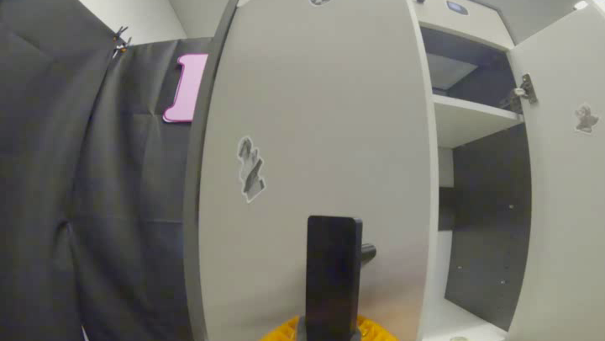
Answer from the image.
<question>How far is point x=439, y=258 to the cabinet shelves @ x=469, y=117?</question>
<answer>approximately 413mm</answer>
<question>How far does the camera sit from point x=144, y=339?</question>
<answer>approximately 695mm</answer>
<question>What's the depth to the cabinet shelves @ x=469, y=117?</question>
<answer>approximately 394mm</answer>
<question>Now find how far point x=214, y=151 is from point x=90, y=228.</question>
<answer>approximately 799mm</answer>
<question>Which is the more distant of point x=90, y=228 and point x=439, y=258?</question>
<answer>point x=90, y=228</answer>
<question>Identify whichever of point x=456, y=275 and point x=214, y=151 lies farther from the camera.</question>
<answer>point x=456, y=275</answer>
